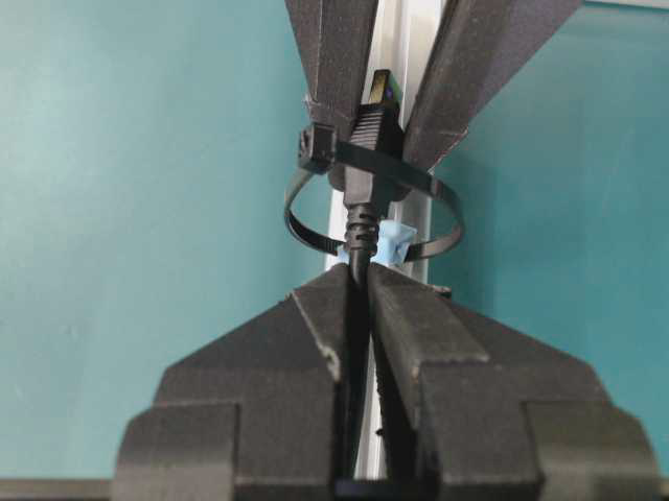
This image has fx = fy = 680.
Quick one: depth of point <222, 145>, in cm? From where the picture was taken, point <222, 145> is about 23.0 centimetres away.
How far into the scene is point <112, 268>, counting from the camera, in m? The camera is separated from point <112, 268> by 0.216 metres.
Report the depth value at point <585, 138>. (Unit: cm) Point <585, 138> has a depth from the camera of 23.5 centimetres.
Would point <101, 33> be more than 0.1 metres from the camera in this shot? Yes
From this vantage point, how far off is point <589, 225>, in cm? The range from the camera to point <589, 225> is 22.4 centimetres.
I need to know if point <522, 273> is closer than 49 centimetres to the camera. Yes
